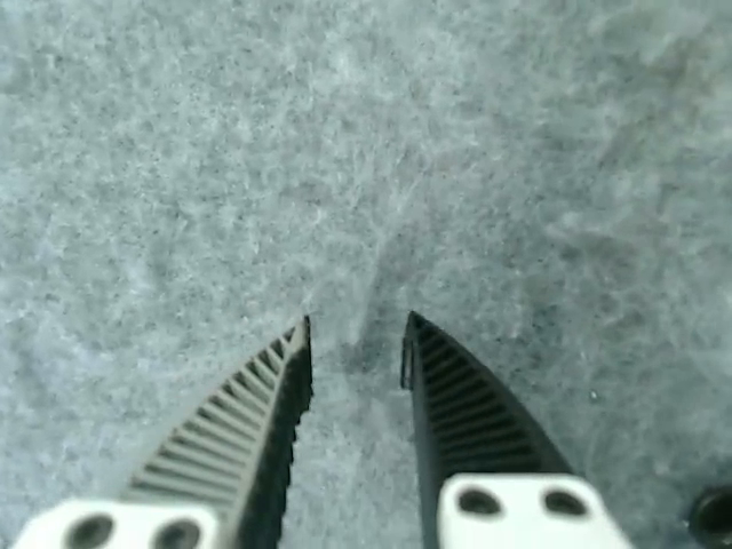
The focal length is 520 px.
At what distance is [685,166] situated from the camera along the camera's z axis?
0.423ft

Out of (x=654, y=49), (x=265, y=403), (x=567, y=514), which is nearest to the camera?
(x=567, y=514)

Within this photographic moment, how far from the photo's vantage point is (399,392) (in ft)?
0.45

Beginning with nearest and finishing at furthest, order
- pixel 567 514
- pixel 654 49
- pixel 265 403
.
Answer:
pixel 567 514
pixel 265 403
pixel 654 49

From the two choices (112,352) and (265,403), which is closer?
(265,403)

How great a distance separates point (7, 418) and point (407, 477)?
0.11m

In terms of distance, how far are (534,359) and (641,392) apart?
28mm

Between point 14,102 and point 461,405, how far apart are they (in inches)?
5.53

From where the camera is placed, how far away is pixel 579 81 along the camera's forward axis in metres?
0.13

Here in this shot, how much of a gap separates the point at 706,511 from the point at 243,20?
17.4 centimetres

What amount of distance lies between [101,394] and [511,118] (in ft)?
0.43

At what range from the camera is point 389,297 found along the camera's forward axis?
0.14 meters

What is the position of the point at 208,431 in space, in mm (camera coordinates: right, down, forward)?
(-27, 27, 90)

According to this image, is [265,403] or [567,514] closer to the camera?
[567,514]

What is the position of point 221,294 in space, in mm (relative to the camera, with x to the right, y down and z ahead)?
(-39, 4, 138)

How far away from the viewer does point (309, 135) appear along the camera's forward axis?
0.14 metres

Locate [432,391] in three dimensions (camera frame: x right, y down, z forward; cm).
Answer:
(1.3, 2.3, 10.3)

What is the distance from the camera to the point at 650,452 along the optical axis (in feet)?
0.43

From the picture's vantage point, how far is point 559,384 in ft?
0.44

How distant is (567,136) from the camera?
131mm

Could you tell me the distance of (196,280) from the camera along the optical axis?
0.14 metres

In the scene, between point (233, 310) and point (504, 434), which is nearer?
point (504, 434)

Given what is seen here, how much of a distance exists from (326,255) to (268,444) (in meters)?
0.06
